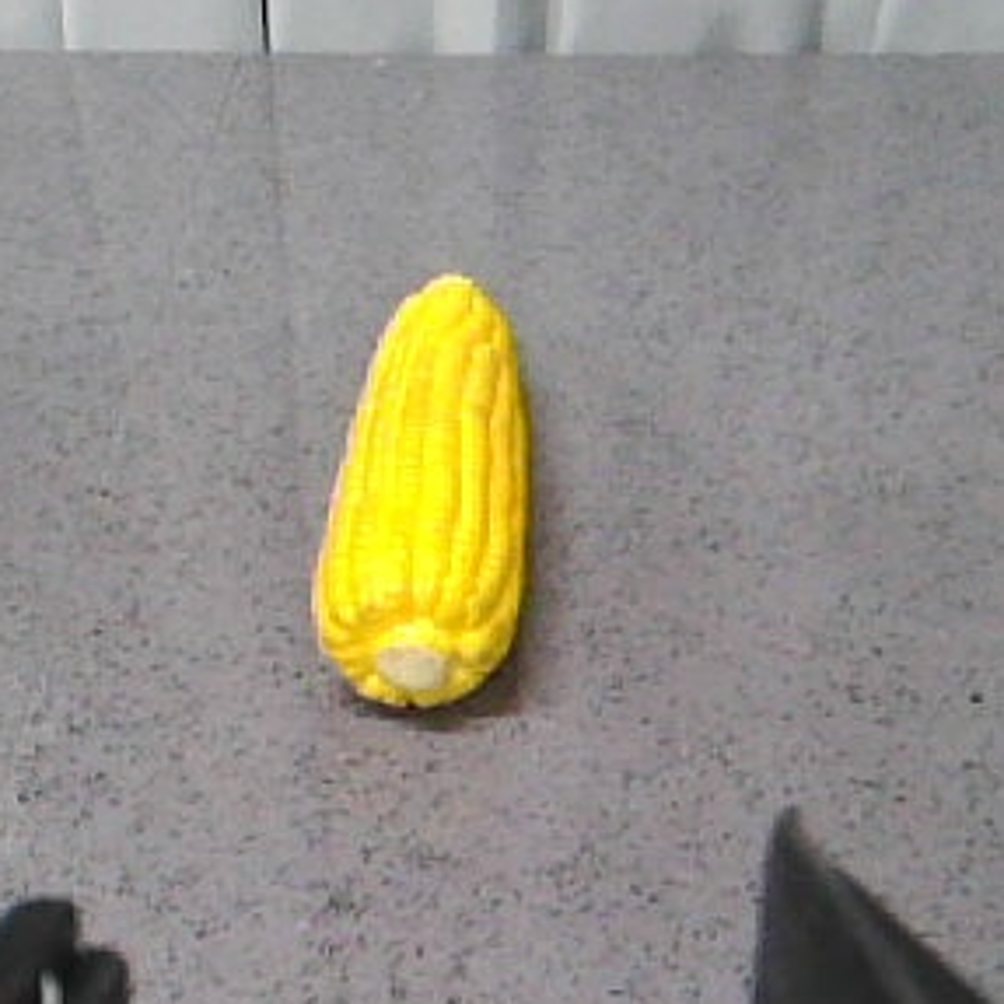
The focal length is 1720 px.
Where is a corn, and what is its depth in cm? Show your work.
Location: (418, 585)
Opposite edges: (336, 473), (525, 510)
Span in the image = √((525 − 336)² + (510 − 473)²) = 193 px
Actual span ≈ 5.0 cm
Depth = focal length × actual span ÷ span in the image = 1720 × 5.0 ÷ 193 = 44.6 cm
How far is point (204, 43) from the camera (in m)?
0.770
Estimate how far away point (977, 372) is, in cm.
54.8
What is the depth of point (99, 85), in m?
0.740
